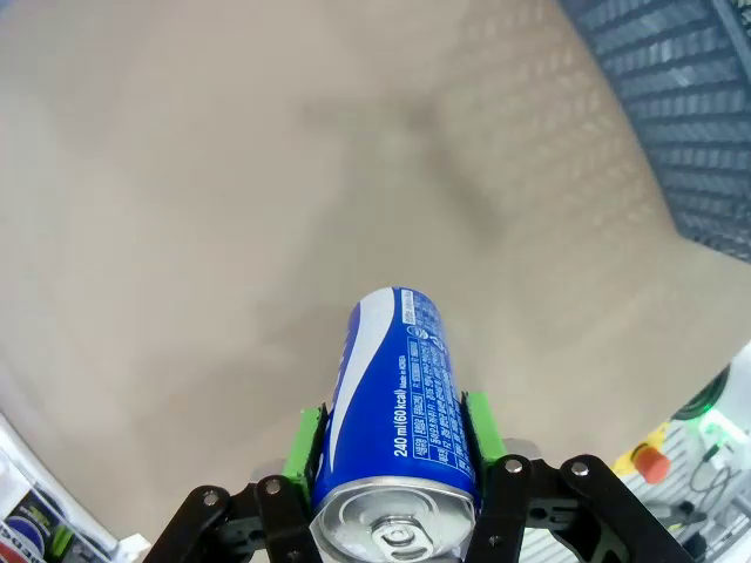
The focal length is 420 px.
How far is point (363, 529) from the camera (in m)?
0.104
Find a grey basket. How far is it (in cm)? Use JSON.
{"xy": [674, 59], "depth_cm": 16.5}
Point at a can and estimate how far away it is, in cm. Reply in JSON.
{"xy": [394, 487], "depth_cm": 9.7}
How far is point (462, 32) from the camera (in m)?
0.218
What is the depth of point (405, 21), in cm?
21.4
